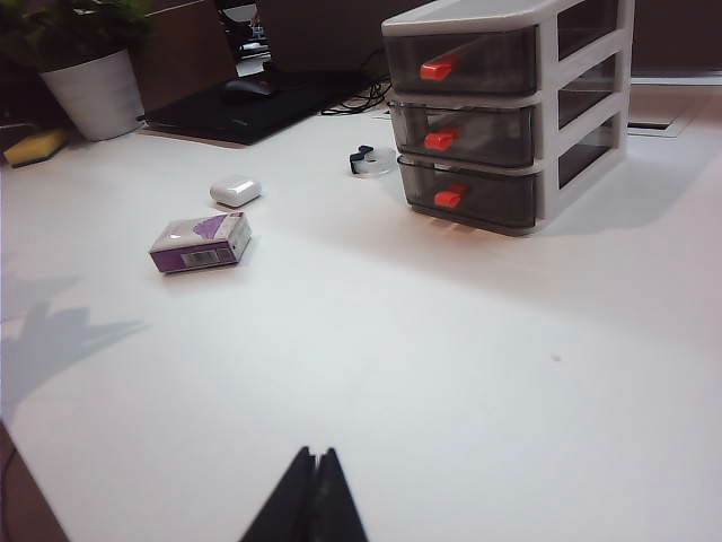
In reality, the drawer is 38 millimetres wide.
